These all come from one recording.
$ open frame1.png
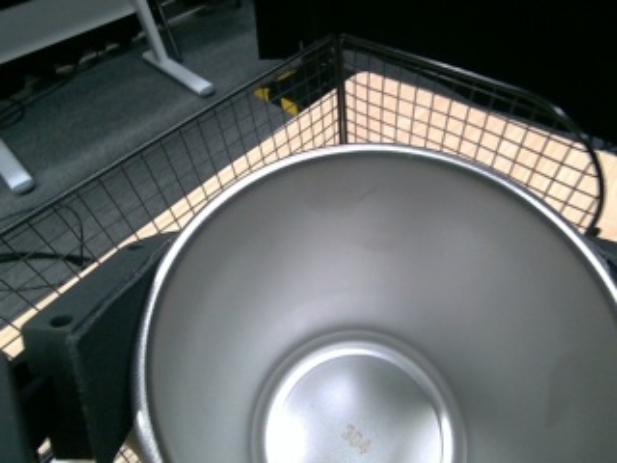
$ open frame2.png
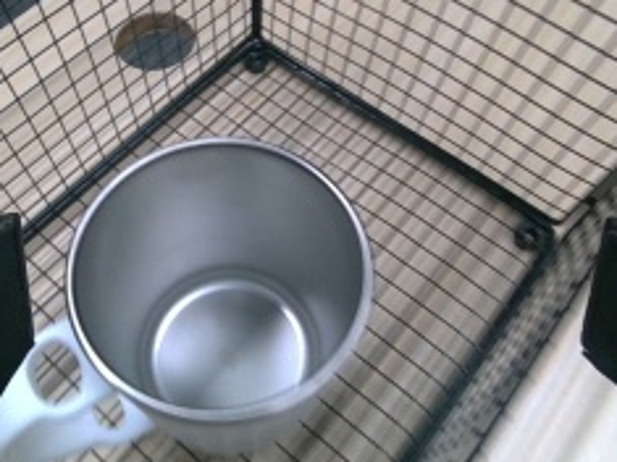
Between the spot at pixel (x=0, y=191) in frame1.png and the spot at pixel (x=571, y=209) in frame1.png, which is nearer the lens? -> the spot at pixel (x=571, y=209) in frame1.png
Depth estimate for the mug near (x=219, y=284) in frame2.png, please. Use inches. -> ~10 in
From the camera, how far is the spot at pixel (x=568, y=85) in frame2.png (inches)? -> ~14 in
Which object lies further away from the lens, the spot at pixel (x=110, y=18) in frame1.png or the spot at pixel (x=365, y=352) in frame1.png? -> the spot at pixel (x=110, y=18) in frame1.png
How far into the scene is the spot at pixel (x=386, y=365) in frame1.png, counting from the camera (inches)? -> ~4 in
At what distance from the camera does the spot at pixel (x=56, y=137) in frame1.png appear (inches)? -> ~65 in
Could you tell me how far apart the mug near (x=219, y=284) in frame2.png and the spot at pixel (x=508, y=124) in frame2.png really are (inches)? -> ~7 in
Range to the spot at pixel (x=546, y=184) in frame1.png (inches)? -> ~16 in
